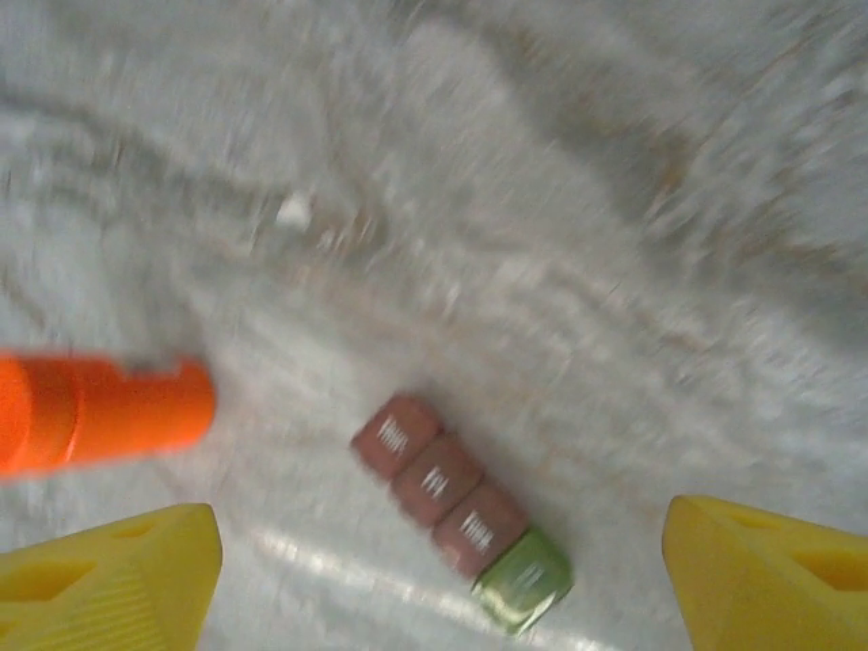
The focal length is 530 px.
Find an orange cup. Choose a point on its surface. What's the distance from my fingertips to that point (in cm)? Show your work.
Where the fingertips would meet: pixel (441, 526), depth ≈ 9.3 cm
Orange cup: pixel (71, 410), depth ≈ 21.3 cm
Ahead = object depth − fingertip depth = 21.3 − 9.3 = 12.0 cm
Right of the fingertips ≈ -14.9 cm
Down from the fingertips ≈ -0.1 cm
Total distance = √(ahead² + right² + down²) = √(12.0² + (-14.9)² + (-0.1)²) = 19.1 cm
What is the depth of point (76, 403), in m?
0.216
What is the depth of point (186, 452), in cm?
30.3
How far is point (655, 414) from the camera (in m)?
0.244
